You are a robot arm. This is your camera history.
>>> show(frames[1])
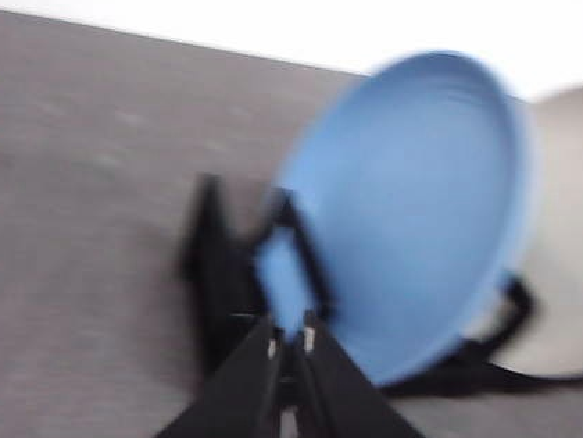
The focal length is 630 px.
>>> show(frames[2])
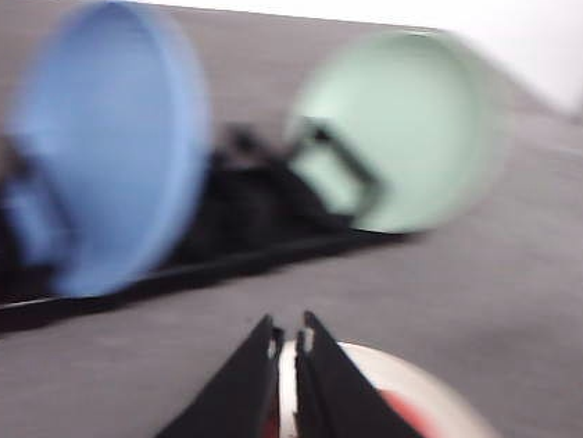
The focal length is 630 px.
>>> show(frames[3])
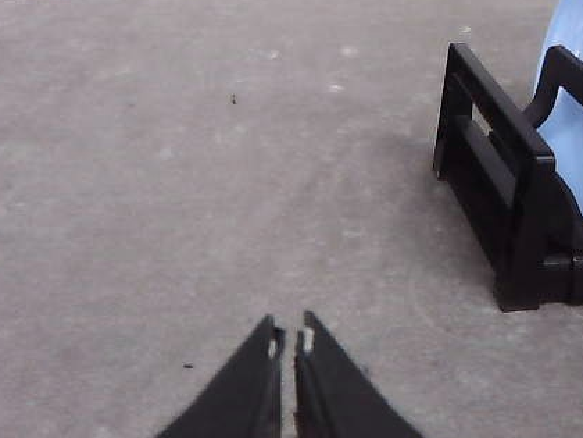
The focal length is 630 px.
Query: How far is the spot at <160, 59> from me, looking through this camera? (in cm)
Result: Approximately 52.5 centimeters
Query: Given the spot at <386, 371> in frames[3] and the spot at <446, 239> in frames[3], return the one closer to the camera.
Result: The spot at <386, 371> in frames[3]
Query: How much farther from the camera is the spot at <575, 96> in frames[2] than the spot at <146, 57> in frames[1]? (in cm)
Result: 97.6 centimeters
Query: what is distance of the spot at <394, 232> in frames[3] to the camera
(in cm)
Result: Approximately 33.0 centimeters
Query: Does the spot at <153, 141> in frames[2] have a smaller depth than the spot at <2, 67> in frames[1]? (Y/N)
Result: Y
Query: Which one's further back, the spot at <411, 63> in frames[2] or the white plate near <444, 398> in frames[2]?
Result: The spot at <411, 63> in frames[2]
